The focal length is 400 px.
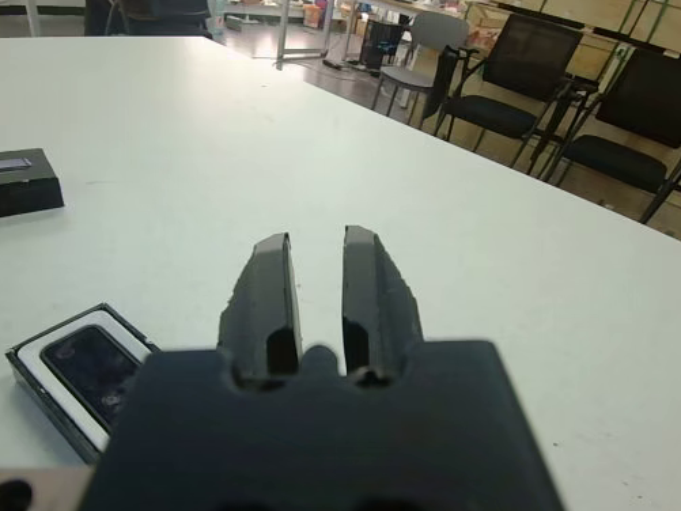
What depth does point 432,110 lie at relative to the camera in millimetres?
2403

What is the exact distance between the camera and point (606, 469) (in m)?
0.224

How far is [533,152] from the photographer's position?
2322 millimetres

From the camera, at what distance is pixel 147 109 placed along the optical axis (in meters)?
0.493

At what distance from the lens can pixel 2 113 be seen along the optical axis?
1.308 feet

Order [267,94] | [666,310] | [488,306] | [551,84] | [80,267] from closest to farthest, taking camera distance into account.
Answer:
[80,267] < [488,306] < [666,310] < [267,94] < [551,84]

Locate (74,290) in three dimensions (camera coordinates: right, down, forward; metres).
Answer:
(-0.162, 0.021, 0.241)

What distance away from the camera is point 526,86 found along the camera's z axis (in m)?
2.293

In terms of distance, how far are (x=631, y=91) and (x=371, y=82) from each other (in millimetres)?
2104

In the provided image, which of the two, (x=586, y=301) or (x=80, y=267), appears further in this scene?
(x=586, y=301)

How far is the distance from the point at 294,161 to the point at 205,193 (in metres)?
0.133

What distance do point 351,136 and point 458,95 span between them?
203.6cm

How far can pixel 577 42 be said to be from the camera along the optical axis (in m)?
2.174

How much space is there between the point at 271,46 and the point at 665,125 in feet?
10.190

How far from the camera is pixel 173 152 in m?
0.414

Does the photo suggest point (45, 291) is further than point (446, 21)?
No

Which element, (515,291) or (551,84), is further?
(551,84)

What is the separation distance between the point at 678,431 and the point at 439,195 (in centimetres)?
29.6

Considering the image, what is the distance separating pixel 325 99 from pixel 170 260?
0.483 metres

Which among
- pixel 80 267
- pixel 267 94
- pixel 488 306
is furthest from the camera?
pixel 267 94

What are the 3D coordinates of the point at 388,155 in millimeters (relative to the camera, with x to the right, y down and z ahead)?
(63, -132, 535)

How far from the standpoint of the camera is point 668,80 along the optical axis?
1.998 metres

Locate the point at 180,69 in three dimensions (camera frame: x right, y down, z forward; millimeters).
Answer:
(-264, -305, 655)
